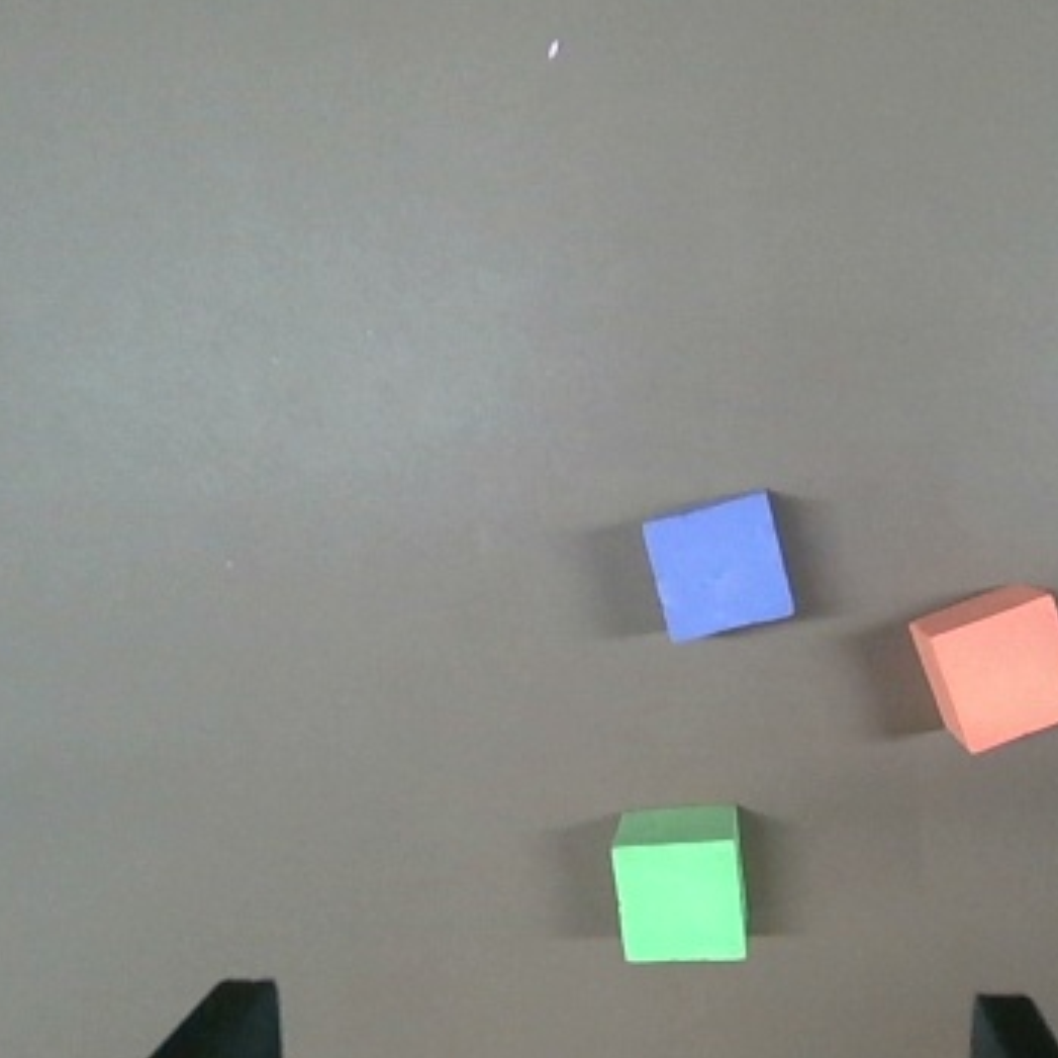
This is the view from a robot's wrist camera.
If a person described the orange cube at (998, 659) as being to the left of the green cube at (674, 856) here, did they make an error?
yes

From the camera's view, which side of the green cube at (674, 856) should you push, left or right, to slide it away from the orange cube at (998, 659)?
right

